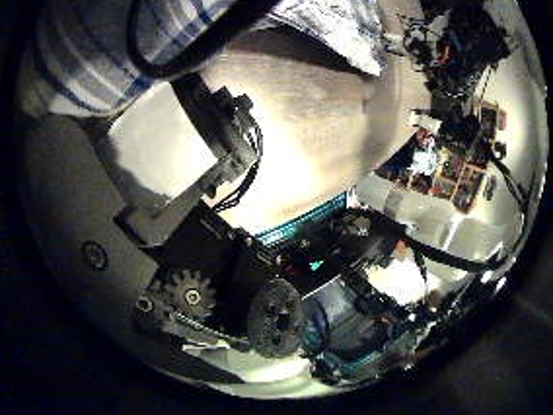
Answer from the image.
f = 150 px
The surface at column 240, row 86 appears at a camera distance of 4 inches.
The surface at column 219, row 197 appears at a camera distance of 7 inches.
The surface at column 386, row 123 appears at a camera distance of 10 inches.
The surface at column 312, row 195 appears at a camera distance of 10 inches.
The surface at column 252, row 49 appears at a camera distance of 3 inches.
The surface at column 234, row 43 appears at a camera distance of 3 inches.
